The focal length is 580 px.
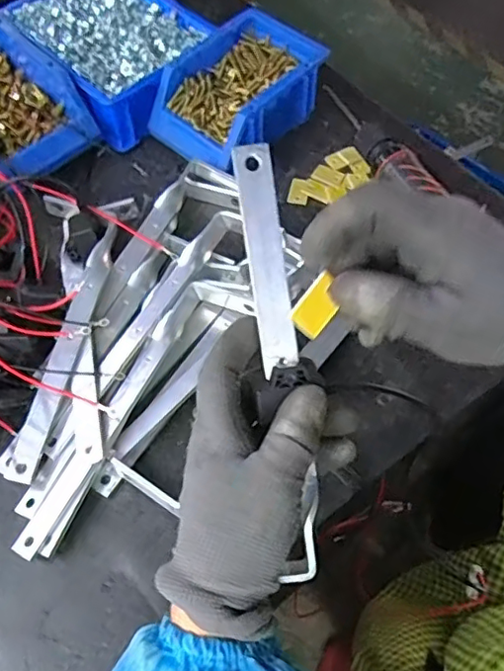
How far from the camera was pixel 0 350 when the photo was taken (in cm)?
46.2

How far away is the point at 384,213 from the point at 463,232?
4.3 cm

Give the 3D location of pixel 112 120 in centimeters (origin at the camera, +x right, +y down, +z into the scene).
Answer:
(-13.7, -20.9, 58.3)

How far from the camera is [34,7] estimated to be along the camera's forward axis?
0.627 meters

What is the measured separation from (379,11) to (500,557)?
6.248ft

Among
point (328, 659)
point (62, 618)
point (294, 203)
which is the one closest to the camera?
point (62, 618)

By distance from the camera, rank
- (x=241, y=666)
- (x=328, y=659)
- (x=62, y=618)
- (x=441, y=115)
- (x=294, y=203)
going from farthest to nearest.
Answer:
(x=441, y=115), (x=328, y=659), (x=294, y=203), (x=62, y=618), (x=241, y=666)

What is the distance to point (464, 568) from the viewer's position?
2.102ft

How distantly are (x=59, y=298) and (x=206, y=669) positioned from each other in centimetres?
32.1

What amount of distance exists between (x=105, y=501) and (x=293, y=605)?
0.757 meters

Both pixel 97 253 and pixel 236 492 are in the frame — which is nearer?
pixel 236 492

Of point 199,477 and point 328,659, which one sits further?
point 328,659

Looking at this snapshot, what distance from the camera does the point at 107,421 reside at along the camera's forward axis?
1.416 feet

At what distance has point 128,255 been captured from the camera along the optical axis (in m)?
0.521

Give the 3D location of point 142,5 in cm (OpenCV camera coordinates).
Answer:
(-11.5, -34.5, 63.6)

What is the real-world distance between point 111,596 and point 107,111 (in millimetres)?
441

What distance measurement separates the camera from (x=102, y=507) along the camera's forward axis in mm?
422

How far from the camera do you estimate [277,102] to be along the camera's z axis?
1.856ft

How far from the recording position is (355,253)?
294 mm

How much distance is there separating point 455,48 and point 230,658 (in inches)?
79.99

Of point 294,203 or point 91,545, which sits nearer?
point 91,545

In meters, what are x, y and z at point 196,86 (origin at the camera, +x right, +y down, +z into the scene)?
(-0.054, -0.240, 0.582)

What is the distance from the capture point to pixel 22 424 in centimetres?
45.0
